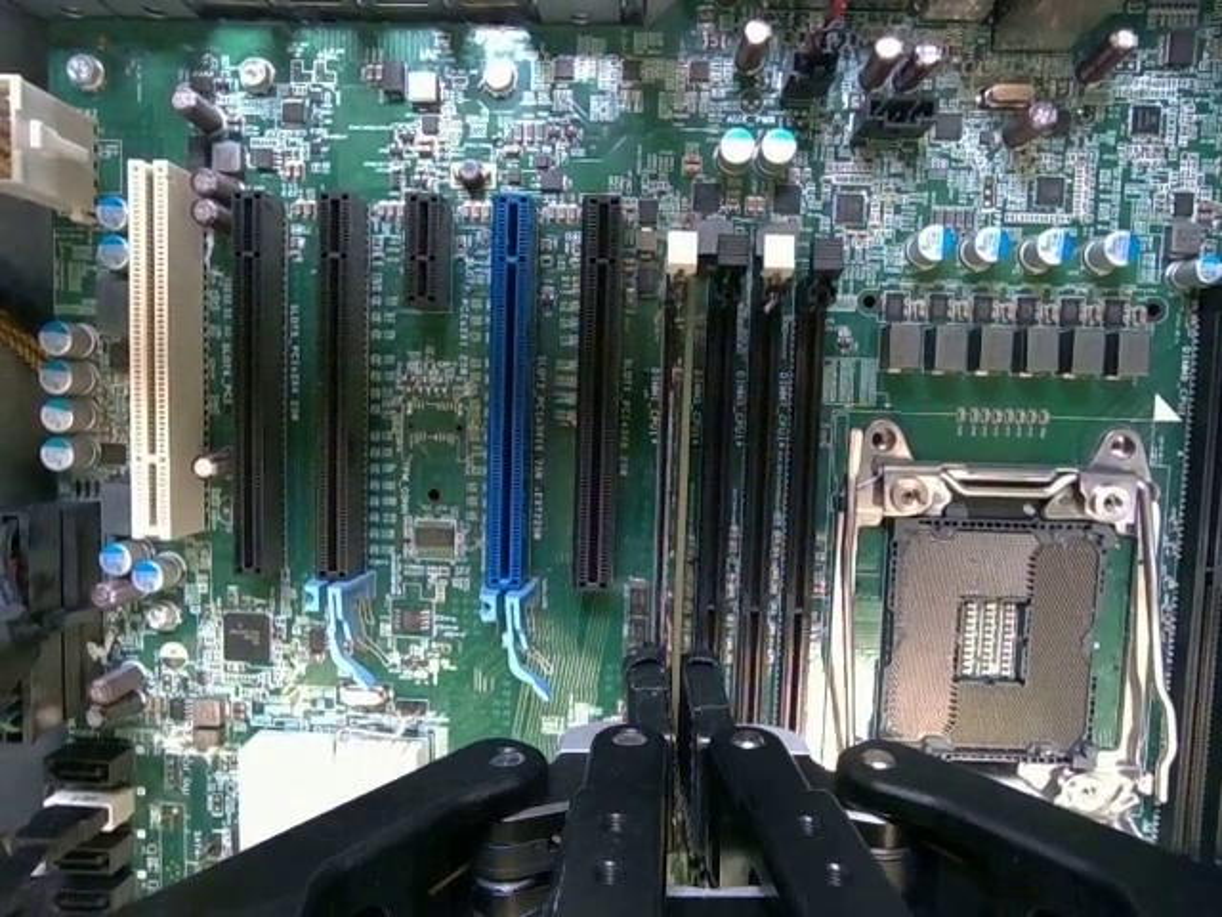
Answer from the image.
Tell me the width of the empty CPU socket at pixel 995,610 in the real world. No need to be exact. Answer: 5 cm
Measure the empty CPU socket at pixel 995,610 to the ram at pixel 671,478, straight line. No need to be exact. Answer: 8 cm
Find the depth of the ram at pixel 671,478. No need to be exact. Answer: 18 cm
